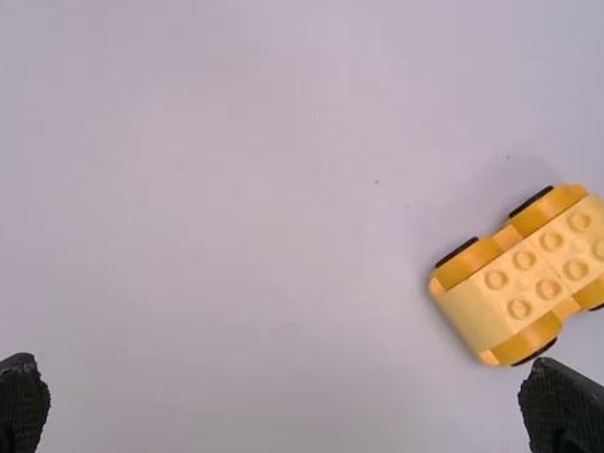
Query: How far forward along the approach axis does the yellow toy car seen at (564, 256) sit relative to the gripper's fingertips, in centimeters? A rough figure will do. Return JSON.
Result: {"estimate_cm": 12}
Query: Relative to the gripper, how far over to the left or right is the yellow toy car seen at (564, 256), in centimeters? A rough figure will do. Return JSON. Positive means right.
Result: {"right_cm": 13}
